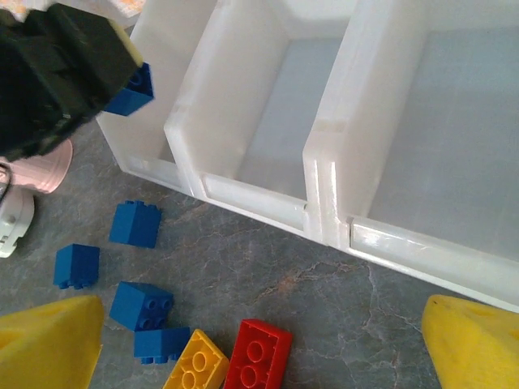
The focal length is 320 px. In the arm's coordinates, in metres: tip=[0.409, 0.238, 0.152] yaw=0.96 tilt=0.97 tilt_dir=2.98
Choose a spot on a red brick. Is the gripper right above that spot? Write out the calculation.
Red brick: at (255, 356)
Where the gripper would land: (377, 314)
Error right in the image ≈ -0.077 m
Error up in the image ≈ -0.026 m
Image right, in the arm's axes = (cos(yaw), sin(yaw)) = (cos(0.96), sin(0.96)) = (0.574, 0.819)
Image up, in the arm's axes = (-sin(yaw), cos(yaw)) = (-0.819, 0.574)
Move = error right × image right + error up × image up = -0.077 × (0.574, 0.819) + (-0.026) × (-0.819, 0.574) = (-0.023, -0.078) m
New position = tip + move = (0.409, 0.238) + (-0.023, -0.078) = (0.386, 0.160) m
Length of the move = √((-0.023)² + (-0.078)²) = 0.081 m
Lined up (within 0.02 m)? 0.081 ≥ 0.02, so no
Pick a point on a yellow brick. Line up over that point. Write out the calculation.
Yellow brick: at (195, 369)
Where the gripper would land: (377, 314)
Error right in the image ≈ -0.128 m
Error up in the image ≈ -0.036 m
Image right, in the arm's axes = (cos(yaw), sin(yaw)) = (cos(0.96), sin(0.96)) = (0.574, 0.819)
Image up, in the arm's axes = (-sin(yaw), cos(yaw)) = (-0.819, 0.574)
Move = error right × image right + error up × image up = -0.128 × (0.574, 0.819) + (-0.036) × (-0.819, 0.574) = (-0.044, -0.125) m
New position = tip + move = (0.409, 0.238) + (-0.044, -0.125) = (0.365, 0.113) m
Length of the move = √((-0.044)² + (-0.125)²) = 0.133 m
Already lined up (within 0.02 m)? 0.133 ≥ 0.02, so no
